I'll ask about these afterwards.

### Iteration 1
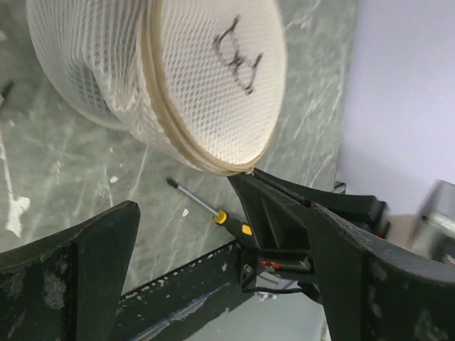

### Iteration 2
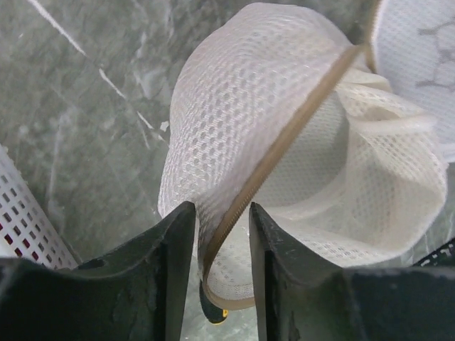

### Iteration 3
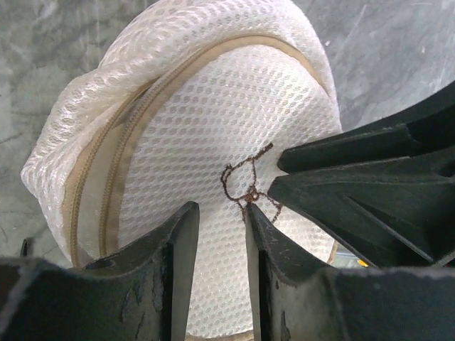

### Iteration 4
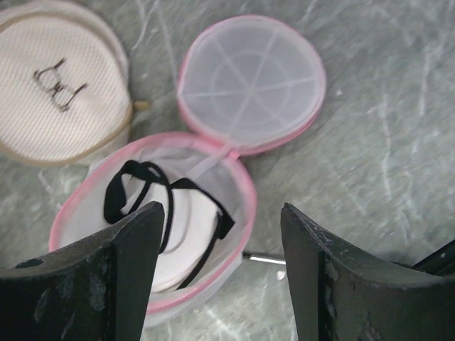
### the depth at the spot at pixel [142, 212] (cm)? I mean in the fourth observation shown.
12.2

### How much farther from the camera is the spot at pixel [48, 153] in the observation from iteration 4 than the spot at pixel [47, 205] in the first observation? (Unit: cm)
5.4

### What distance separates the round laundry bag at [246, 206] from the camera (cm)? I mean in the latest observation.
28.2

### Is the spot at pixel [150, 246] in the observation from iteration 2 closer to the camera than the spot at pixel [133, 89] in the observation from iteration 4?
Yes

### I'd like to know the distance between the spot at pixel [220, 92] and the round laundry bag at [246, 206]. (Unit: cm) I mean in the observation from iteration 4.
14.1

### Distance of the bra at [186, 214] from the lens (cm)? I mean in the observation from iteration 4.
25.5

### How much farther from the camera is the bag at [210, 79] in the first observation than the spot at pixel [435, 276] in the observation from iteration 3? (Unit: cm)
17.5

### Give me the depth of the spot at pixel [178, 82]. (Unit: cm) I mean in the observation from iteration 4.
34.9

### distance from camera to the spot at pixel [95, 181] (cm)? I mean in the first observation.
28.7

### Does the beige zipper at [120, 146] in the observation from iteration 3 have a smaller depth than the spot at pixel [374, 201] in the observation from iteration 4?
Yes

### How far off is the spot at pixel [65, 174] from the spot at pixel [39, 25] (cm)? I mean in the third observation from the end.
11.2

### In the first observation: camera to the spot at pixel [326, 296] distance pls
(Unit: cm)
11.3

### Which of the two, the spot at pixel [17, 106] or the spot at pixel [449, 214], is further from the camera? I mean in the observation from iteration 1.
spot at pixel [17, 106]

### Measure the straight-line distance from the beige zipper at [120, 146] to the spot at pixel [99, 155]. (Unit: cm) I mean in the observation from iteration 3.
0.8

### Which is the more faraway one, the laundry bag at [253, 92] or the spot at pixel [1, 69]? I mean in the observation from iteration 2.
spot at pixel [1, 69]

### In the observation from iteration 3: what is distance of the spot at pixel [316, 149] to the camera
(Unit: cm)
16.4

